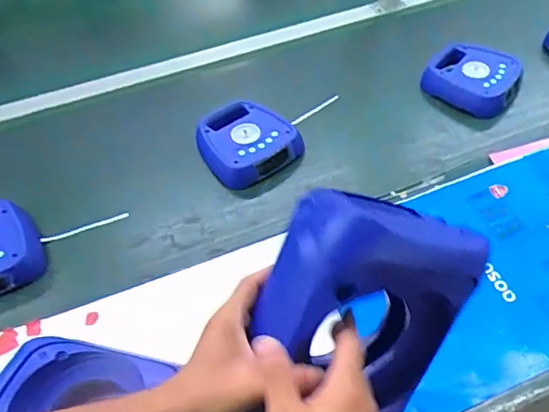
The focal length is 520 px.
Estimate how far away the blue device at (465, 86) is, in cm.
100.2
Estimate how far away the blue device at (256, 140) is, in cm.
91.1
